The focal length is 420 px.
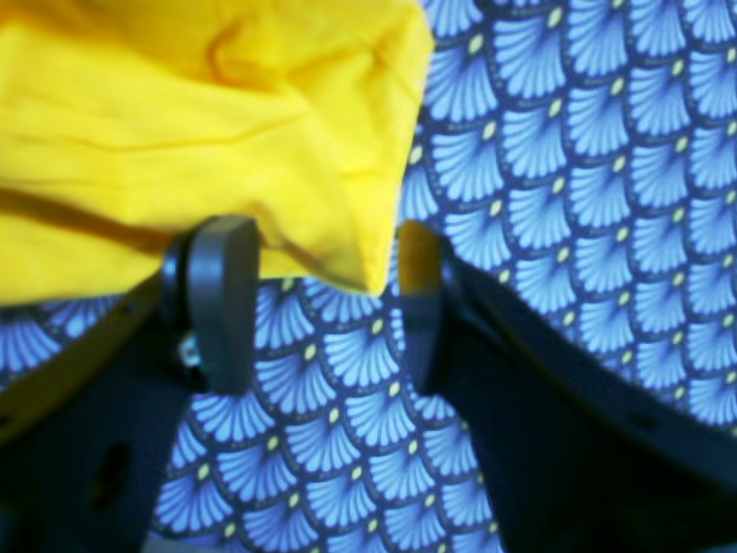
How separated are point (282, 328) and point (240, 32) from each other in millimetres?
96

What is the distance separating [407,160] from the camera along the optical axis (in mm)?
149

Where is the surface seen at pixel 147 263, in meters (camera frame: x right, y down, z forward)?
(-0.072, -0.004, 0.129)

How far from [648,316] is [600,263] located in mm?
39

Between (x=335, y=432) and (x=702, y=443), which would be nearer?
(x=702, y=443)

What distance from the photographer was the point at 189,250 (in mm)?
81

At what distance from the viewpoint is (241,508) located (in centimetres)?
16.1

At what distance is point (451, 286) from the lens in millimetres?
88

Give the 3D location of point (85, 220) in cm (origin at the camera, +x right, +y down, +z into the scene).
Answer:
(-8.7, -1.7, 12.1)

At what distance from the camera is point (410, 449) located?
0.591ft

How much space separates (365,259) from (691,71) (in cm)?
14.8

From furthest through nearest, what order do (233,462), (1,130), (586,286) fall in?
1. (586,286)
2. (233,462)
3. (1,130)

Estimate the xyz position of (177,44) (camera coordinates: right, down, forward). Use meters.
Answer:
(-0.055, -0.067, 0.116)

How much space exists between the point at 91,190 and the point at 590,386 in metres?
0.134

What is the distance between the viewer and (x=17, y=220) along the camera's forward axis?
4.54 inches

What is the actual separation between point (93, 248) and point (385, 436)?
0.426 feet

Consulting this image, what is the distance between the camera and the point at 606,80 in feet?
0.540

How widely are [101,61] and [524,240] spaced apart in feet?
0.512

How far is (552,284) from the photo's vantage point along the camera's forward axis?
182 mm

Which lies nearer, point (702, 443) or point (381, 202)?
point (702, 443)

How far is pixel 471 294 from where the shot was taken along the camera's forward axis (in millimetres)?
86

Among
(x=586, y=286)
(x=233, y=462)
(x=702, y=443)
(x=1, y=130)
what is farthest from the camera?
(x=586, y=286)

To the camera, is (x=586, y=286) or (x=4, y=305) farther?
(x=586, y=286)
